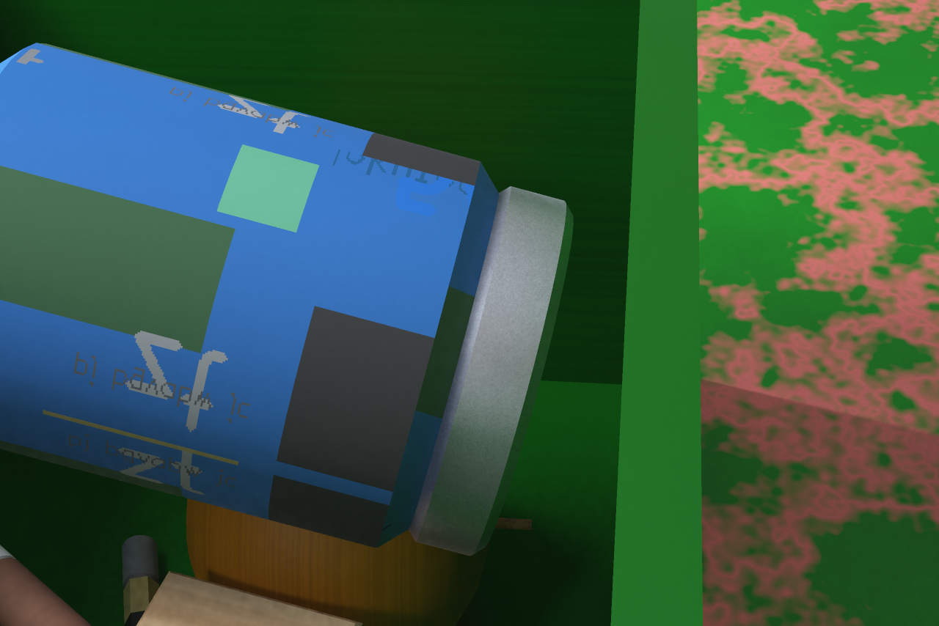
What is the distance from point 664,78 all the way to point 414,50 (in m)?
0.129

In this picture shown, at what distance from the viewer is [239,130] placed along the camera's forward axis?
0.917 ft

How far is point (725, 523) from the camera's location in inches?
16.39

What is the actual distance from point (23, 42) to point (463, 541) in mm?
196

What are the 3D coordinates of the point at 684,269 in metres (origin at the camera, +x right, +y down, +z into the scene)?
(0.032, -0.007, 0.230)

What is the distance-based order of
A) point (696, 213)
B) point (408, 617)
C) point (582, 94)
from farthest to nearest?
point (582, 94) > point (408, 617) > point (696, 213)

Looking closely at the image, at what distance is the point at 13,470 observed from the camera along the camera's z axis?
436mm

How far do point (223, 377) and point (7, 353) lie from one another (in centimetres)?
3.8

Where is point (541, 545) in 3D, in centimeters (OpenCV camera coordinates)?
(1.9, 6.2, 40.9)

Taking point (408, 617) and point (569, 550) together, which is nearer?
point (408, 617)

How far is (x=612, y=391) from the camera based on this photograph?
0.453 metres

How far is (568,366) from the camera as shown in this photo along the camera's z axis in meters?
0.453

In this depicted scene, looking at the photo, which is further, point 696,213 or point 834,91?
point 834,91

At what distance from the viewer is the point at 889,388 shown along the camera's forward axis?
45.4cm

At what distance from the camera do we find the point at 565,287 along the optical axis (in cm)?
43.3

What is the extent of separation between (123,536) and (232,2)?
146 mm

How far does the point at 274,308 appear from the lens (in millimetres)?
265

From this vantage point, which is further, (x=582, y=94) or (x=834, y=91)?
(x=834, y=91)

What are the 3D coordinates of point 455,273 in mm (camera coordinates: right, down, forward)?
(-2, -7, 269)

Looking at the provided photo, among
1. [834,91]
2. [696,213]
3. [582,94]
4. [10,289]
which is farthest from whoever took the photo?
[834,91]

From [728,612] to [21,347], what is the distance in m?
0.204

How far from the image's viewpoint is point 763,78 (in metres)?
0.586

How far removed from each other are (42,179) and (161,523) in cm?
17.3
